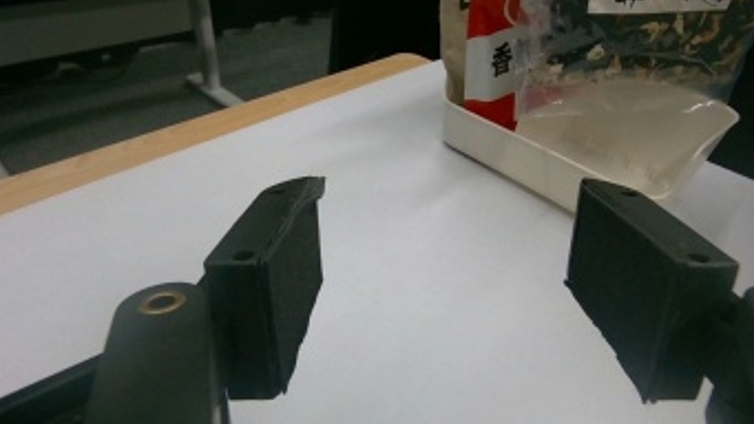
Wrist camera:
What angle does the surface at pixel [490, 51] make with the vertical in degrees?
2 degrees
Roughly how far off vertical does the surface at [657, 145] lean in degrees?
9 degrees
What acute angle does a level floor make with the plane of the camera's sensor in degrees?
52 degrees
